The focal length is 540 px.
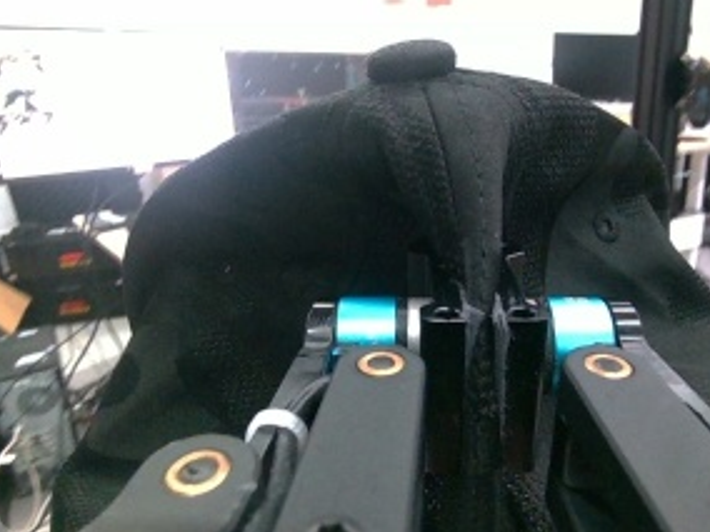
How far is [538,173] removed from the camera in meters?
0.104

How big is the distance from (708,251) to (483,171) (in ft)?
11.554

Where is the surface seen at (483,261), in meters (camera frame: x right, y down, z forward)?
(0.022, -0.001, 0.090)

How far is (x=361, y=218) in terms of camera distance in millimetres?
102

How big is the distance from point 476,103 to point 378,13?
3.233 metres

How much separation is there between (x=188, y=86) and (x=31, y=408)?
3.005 ft

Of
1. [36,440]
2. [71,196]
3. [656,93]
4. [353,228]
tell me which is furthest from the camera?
[71,196]

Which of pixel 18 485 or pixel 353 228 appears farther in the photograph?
pixel 18 485

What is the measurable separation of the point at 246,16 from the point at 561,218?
2.964m

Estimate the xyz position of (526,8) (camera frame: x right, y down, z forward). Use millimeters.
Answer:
(1089, -1639, 3303)

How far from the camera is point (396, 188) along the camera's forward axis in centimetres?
9.5

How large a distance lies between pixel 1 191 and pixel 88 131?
1476 millimetres

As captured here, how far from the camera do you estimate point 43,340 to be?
5.101 feet

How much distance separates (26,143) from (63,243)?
113.5 cm

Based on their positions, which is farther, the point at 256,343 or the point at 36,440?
the point at 36,440

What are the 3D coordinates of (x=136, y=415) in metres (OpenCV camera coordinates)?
(-0.045, 0.031, 0.116)

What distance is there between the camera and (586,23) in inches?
136.55

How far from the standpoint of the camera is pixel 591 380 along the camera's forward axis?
6.8 centimetres

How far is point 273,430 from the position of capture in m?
0.067

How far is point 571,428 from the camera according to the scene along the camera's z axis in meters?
0.069

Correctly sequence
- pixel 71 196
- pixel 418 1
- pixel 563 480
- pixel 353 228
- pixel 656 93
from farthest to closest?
pixel 418 1 → pixel 71 196 → pixel 656 93 → pixel 353 228 → pixel 563 480

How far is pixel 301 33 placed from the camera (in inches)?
112.81

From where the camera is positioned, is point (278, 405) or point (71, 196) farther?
point (71, 196)
